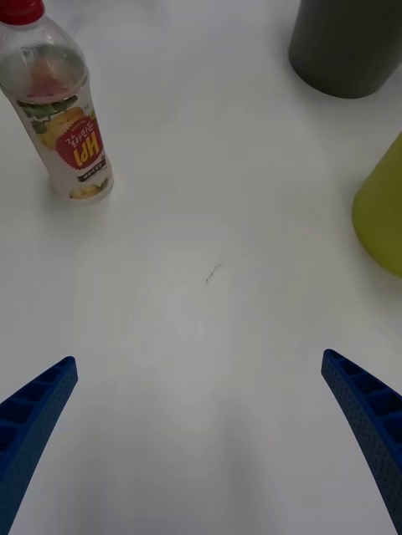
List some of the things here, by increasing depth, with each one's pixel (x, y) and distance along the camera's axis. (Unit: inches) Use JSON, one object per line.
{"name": "plastic juice bottle", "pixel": [43, 73], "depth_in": 8.9}
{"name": "plastic juice bottle", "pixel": [377, 206], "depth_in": 13.8}
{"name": "dark gray cup", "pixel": [342, 48], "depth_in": 16.2}

